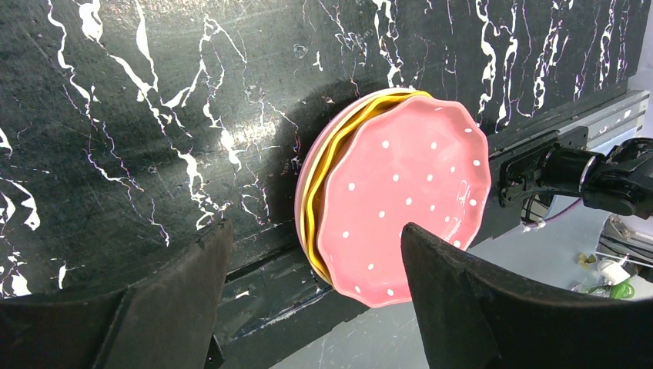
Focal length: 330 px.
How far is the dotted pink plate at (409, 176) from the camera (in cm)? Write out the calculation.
Physical size ≈ 19.3 cm
Opposite edges: (344, 294), (464, 108)
Size in the image = sqrt((464 - 344)^2 + (294 - 108)^2) = 221 px
Depth = focal length * physical size / size in the image = 330 * 19.3 / 221 = 28.8 cm
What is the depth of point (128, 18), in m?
0.211
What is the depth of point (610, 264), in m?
0.688
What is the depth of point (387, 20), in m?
0.302
